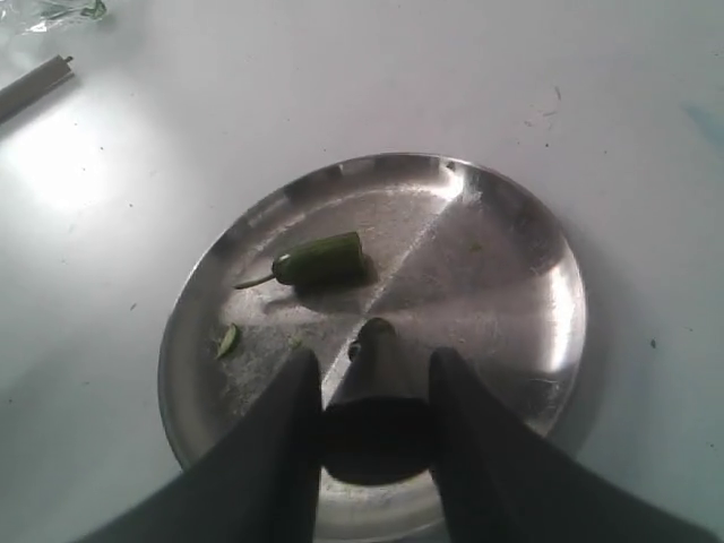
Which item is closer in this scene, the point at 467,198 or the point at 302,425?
the point at 302,425

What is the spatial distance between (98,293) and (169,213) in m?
0.082

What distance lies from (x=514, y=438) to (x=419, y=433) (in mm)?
34

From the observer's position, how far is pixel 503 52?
48.2cm

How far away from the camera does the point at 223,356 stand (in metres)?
0.338

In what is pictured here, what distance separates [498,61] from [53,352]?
41.1 centimetres

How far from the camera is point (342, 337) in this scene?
1.073 feet

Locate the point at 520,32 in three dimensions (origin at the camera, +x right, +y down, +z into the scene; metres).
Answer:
(0.141, -0.186, 0.494)

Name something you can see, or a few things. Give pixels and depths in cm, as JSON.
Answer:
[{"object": "thin metal bar", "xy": [34, 87], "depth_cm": 63.6}, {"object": "knife", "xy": [378, 414], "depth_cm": 10.7}, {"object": "small loose green slice", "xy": [226, 339], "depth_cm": 34.5}, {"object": "steel plate", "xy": [508, 282], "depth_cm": 32.5}, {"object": "dark-green vegetable", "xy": [320, 260], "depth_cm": 34.5}]

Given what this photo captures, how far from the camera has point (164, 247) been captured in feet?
1.406

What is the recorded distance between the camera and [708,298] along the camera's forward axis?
30.0 cm

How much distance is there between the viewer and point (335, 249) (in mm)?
343

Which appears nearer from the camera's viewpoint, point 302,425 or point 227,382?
point 302,425

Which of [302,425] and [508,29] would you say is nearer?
[302,425]

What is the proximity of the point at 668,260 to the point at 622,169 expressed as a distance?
78 mm

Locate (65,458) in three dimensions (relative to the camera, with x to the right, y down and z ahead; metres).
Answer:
(-0.176, 0.128, 0.336)

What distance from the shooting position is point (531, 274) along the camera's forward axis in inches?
12.73

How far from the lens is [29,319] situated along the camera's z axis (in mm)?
414
